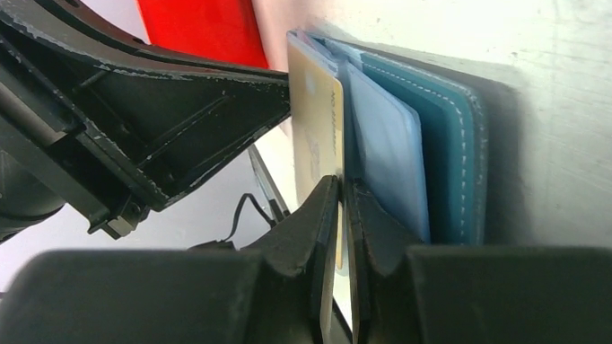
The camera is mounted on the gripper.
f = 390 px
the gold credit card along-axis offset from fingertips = 1 inch.
